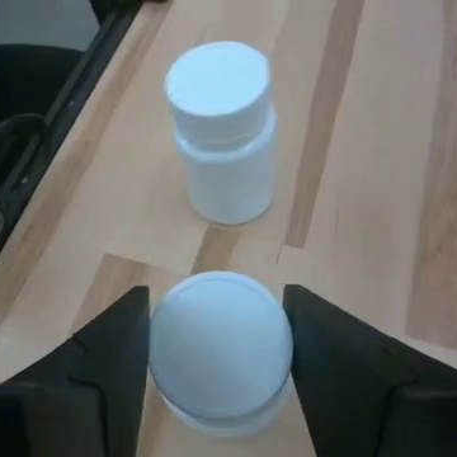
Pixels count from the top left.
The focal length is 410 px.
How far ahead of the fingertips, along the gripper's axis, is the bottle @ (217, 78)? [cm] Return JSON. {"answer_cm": 5.2}
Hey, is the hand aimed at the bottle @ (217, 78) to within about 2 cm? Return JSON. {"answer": false}
